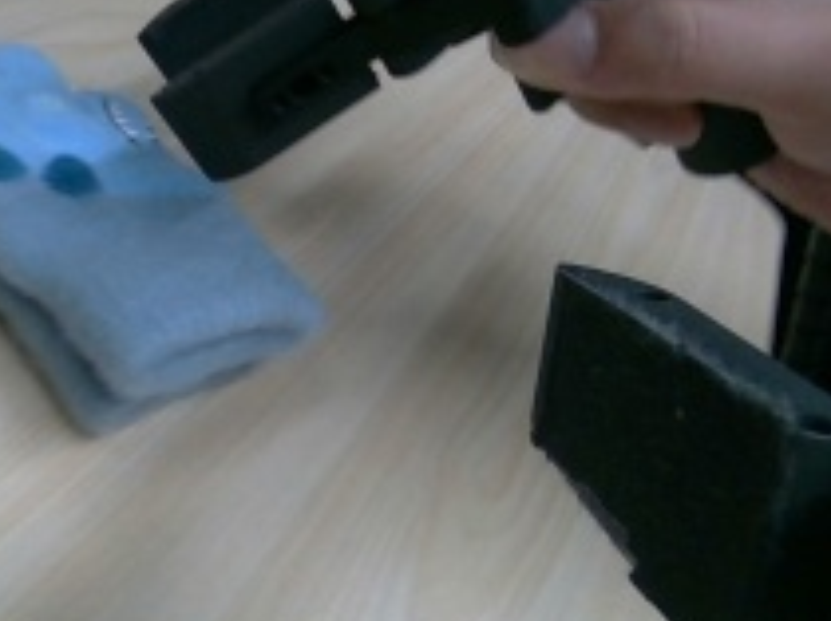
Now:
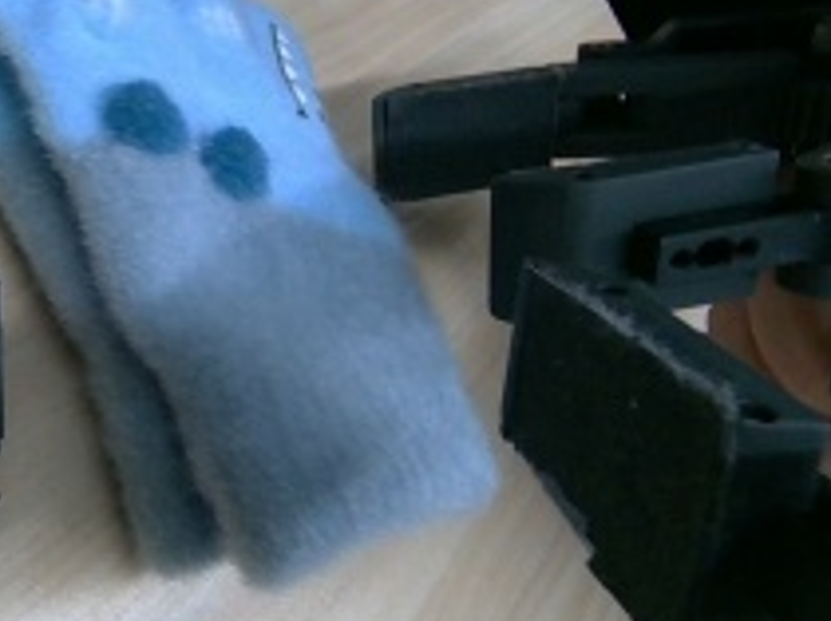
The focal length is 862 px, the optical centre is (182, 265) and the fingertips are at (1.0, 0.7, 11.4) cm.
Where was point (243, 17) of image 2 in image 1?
[75, 101]
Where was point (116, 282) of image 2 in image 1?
out of view
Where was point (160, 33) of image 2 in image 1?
[3, 121]
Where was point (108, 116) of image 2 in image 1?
out of view
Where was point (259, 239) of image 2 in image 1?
[101, 213]
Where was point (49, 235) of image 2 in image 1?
out of view
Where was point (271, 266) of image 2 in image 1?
[106, 222]
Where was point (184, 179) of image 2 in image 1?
[30, 191]
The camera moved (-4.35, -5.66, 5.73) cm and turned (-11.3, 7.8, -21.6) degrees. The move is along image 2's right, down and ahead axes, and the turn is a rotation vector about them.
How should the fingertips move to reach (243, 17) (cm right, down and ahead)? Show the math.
In image 1: (75, 101)
Lens distortion: small
With the camera's turn undone = (75, 101) rotated by (11.3, -7.8, 21.6) degrees = (53, -141)
Parallax in x = 53 - 243 = -190 px
Pixels from centre = 53 - 182 = -129 px
Depth = (focal length * move right - pixels from centre * move ahead) / parallax = (862 * (-4.35) - (-129) * 5.73) / (-190) = (-3749.7 - (-739.17)) / (-190) = -3010.53 / (-190) = 15.8 cm
Right of the camera = (x - centre x) * depth / focal length = (243 - 182) * 15.8 / 862 = 1.1 cm
Down from the camera = (y - centre y) * depth / focal length = (17 - 265) * 15.8 / 862 = -4.5 cm
Offset = (right, down, depth) - fingertips = (1.1, -4.5, 15.8) - (1.0, 0.7, 11.4) = (0.1, -5.2, 4.4) cm
Would the fingertips close on that exact spot? no
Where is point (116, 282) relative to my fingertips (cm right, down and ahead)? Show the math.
In image 1: out of view, so can't triangulate
Depth by eye ≈ 11.6 cm
Right of the camera = (x - centre x) * depth / focal length = (116 - 182) * 11.6 / 862 = -0.9 cm
Down from the camera = (y - centre y) * depth / focal length = (282 - 265) * 11.6 / 862 = 0.2 cm
Offset = (right, down, depth) - fingertips = (-0.9, 0.2, 11.6) - (1.0, 0.7, 11.4) = (-1.9, -0.5, 0.2) cm
Would the fingertips close on that exact spot? yes
